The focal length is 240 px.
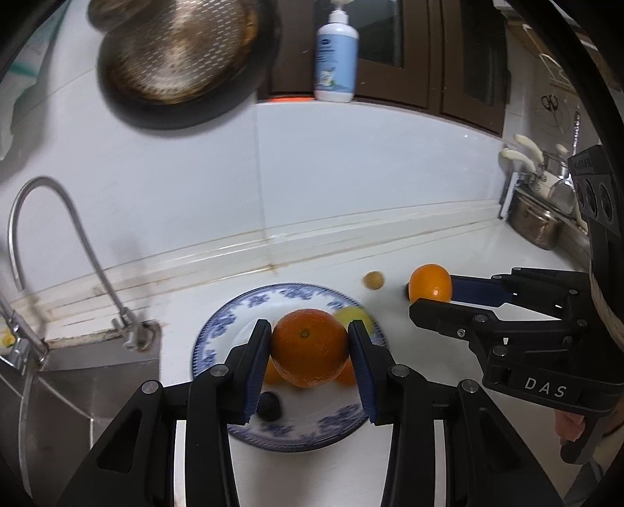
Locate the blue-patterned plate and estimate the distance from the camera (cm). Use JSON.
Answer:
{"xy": [218, 332], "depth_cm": 26.7}

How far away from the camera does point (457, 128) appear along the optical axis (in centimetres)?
36.2

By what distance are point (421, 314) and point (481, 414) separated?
85 millimetres

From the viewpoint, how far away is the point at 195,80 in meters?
0.171

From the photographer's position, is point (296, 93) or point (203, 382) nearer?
point (203, 382)

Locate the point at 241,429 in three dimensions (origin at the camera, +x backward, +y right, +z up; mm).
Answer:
(-174, -61, -150)

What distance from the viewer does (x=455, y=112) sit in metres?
0.408

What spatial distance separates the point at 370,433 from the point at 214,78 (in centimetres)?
38.5

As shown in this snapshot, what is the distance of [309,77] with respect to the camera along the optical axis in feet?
0.958

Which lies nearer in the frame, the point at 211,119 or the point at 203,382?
the point at 203,382

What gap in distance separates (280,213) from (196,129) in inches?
6.87

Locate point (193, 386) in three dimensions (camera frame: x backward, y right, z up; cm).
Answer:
(-6.7, -3.9, -4.1)

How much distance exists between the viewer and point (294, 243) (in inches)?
14.76

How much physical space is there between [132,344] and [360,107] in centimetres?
44.6

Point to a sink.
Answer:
(78, 371)

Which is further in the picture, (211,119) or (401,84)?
(401,84)

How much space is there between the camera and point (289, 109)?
0.263 metres

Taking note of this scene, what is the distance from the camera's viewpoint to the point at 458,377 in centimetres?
21.8

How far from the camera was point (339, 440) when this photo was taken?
6.57 inches
